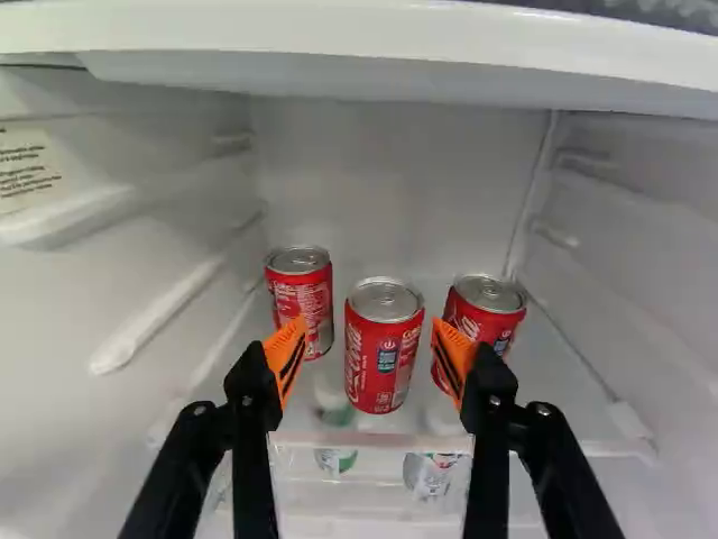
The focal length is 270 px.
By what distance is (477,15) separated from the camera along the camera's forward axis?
81 millimetres

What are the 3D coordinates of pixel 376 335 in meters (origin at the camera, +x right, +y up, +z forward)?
(0.004, -0.035, 0.177)

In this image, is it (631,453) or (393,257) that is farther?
(393,257)

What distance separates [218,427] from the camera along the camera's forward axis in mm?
113

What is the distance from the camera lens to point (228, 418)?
0.381 feet

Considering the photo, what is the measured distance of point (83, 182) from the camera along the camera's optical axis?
0.463ft

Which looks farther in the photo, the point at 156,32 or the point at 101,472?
the point at 101,472

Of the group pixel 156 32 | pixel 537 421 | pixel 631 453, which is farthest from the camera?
pixel 631 453

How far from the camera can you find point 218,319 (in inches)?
11.00

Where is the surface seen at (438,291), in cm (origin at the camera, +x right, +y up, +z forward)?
(10.5, -1.5, 41.9)

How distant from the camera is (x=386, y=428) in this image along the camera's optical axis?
234 mm

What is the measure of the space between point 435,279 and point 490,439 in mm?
343

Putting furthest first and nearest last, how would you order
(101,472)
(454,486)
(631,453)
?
(454,486) > (631,453) > (101,472)

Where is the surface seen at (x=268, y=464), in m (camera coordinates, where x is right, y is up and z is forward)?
(-0.036, -0.065, 0.095)

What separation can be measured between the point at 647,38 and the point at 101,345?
29.2cm

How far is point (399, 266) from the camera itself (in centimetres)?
42.7

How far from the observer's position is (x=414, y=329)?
183 millimetres

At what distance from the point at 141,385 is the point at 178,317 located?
0.056m

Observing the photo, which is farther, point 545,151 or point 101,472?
point 545,151

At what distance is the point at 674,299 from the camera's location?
0.651ft

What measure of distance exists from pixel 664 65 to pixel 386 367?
19.5cm

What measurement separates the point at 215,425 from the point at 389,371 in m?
0.114

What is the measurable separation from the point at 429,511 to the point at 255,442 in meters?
0.326
